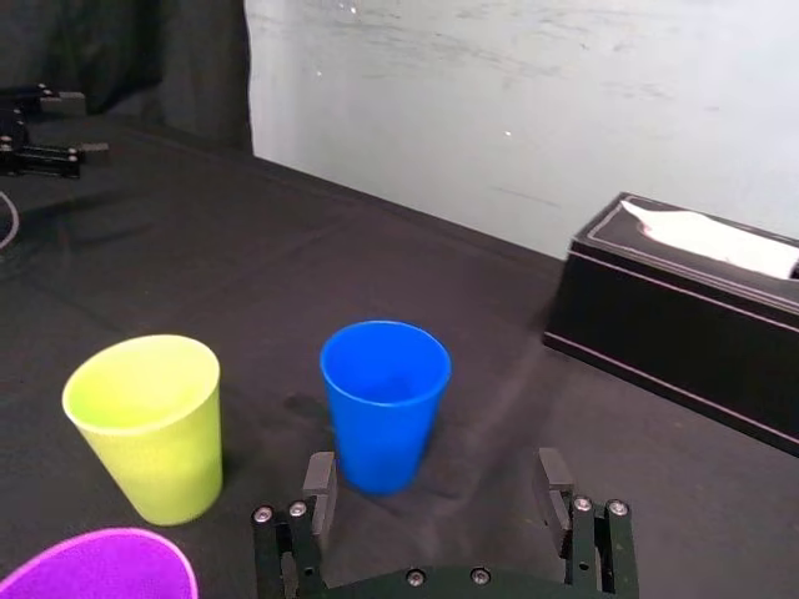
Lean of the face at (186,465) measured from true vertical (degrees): 7
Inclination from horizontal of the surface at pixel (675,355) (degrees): 88
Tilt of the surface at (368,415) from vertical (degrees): 7
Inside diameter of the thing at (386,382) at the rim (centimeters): 6.1
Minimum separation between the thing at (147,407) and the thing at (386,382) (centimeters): 4.8
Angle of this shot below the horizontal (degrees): 34
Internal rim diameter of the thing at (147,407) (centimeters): 5.8
